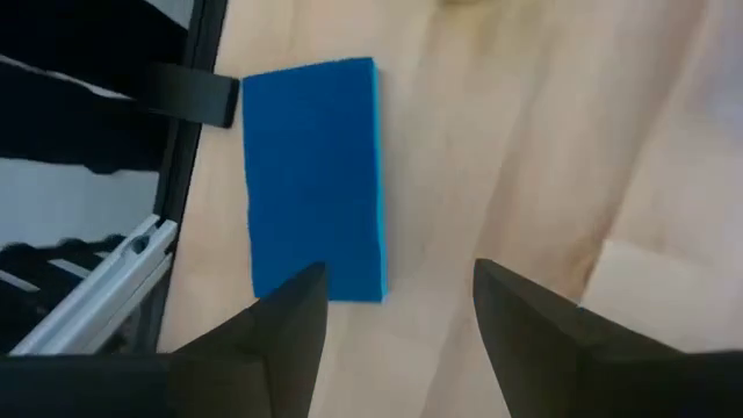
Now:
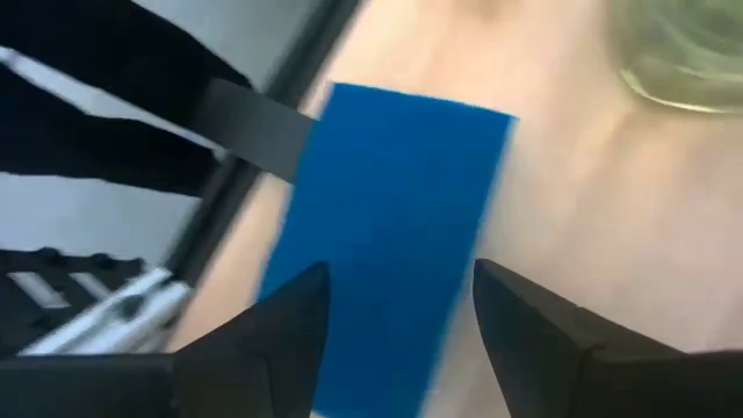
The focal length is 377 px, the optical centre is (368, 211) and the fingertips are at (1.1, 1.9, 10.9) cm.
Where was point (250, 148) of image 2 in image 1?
[187, 108]
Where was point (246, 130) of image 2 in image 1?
[180, 96]
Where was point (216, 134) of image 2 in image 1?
[159, 105]
